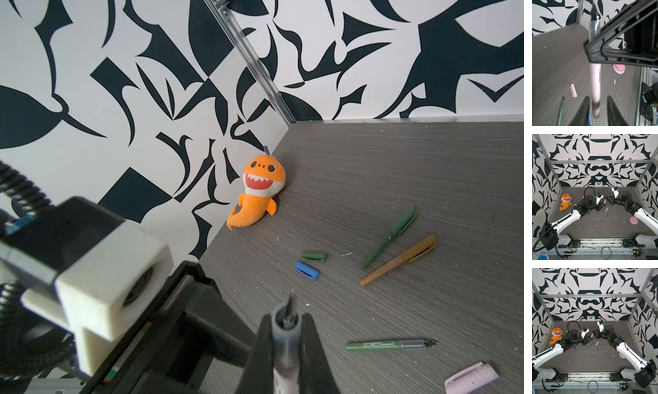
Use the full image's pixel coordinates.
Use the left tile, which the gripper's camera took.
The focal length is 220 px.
[request] Is the loose green cap at pixel (313, 255) found on the right side of the jaws from the camera's view?
(a) No (b) Yes
[reply] (b)
[request] if the hand moves 0.5 m straight ahead, does it still fall short of the loose green cap at pixel (313, 255)
(a) No (b) Yes
[reply] (a)
